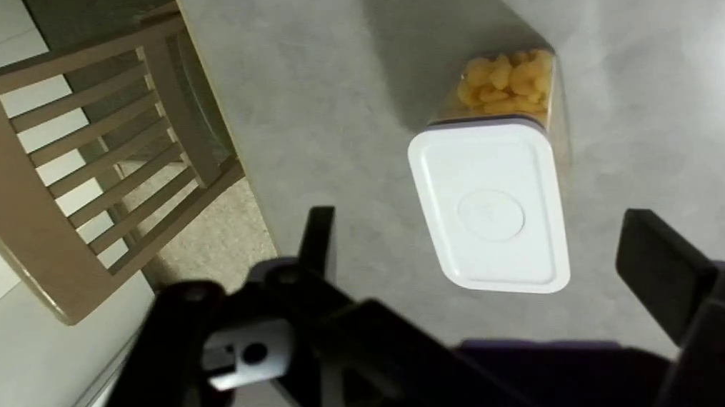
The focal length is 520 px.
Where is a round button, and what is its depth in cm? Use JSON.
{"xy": [489, 211], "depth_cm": 40.4}
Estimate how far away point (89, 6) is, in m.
1.624
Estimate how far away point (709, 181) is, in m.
0.504
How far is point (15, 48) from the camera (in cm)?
166.2
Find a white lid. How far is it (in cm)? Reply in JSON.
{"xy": [480, 161], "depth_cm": 38.3}
